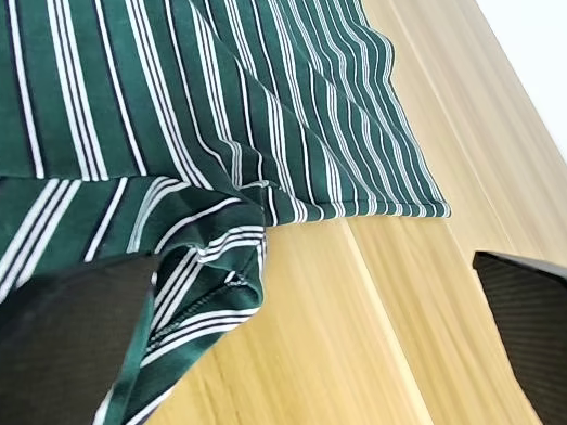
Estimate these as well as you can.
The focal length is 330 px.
[request] Work out which of pixel <138, 209> and pixel <87, 292> is closer to the camera. Tell me briefly.
[reply] Looking at pixel <138, 209> and pixel <87, 292>, what sits nearer the lens is pixel <87, 292>.
[request] From where the camera sits, does pixel <56, 395> lie nearer than pixel <537, 31>?
[reply] Yes.
[request] Compare pixel <149, 177> with pixel <562, 51>: which one is closer to the camera? Tell me briefly.
[reply] From the camera's viewpoint, the closer of pixel <149, 177> and pixel <562, 51> is pixel <149, 177>.
[request] Depth reading at pixel <375, 165>? Tell me briefly.
[reply] Along the camera's viewing axis, pixel <375, 165> is 30.1cm out.
[request] Estimate the distance that separates pixel <562, 51> and pixel <87, 292>. Tell me briefly.
[reply] The vector from pixel <562, 51> to pixel <87, 292> has a length of 80.9cm.
